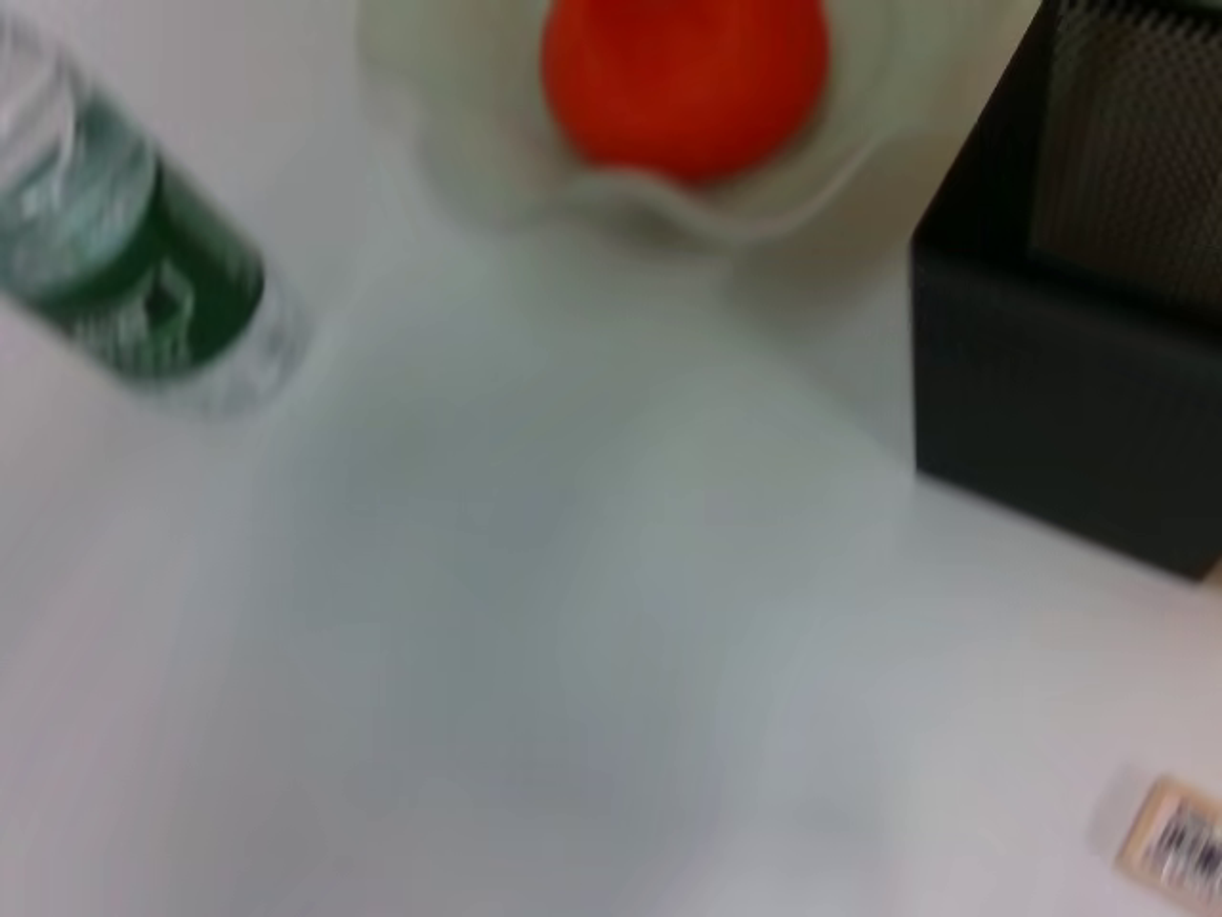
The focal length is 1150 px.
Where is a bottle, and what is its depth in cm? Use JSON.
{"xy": [144, 260], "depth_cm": 30.3}
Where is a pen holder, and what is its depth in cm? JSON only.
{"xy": [1089, 325], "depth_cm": 20.1}
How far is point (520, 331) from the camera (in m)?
0.363
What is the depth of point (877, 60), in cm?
36.3
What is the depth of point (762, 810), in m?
0.283
